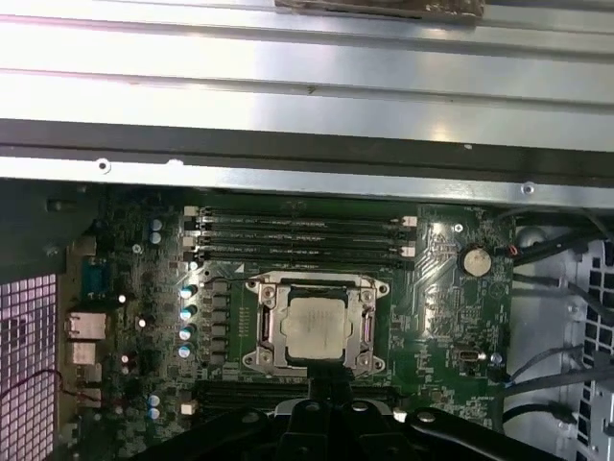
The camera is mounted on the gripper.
[request] What's the range from the camera to the point at <33, 268>?
[reply] 211 mm
[request] Of the two, the point at <247, 431> and the point at <381, 341>, which is closest to the camera?
[reply] the point at <247, 431>
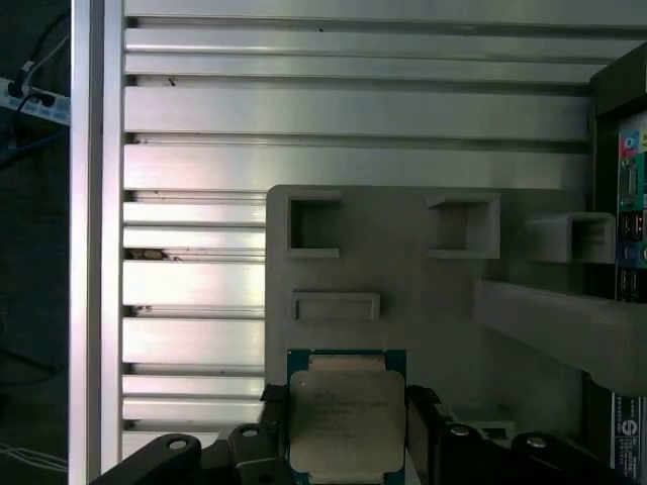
[request] What's the range from the camera to the point at <416, 262>?
[reply] 269 mm
[request] Of the two, the point at <220, 230> and the point at <609, 344>, which is closest to the camera?
[reply] the point at <609, 344>
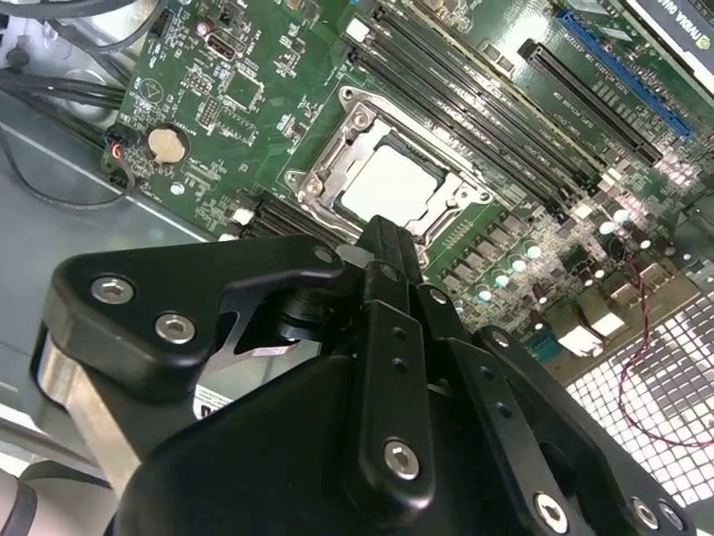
[request] What's the range from the camera to the point at <430, 275>?
[reply] 286 mm
[request] Of the two, the point at <164, 175> and the point at <553, 24>, which is closest to the camera?
[reply] the point at <553, 24>
